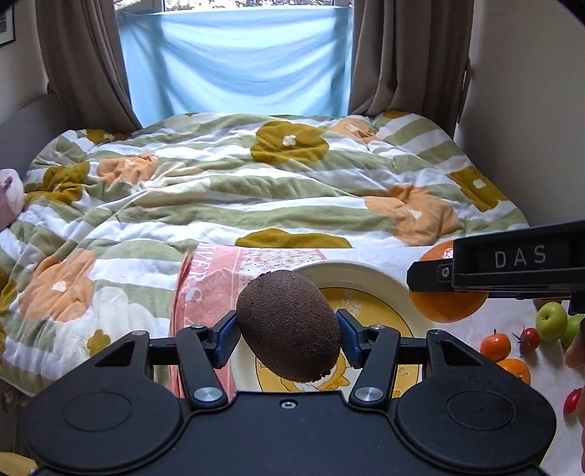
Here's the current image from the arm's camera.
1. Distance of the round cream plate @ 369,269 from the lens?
28.4 cm.
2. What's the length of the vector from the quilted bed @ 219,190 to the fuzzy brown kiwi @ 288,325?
66.0 cm.
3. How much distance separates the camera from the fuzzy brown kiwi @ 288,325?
11.9 cm.
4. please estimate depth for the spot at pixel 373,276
28.4 cm.
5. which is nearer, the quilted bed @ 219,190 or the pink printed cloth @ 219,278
The pink printed cloth.
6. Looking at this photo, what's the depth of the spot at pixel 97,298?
50.8 cm.
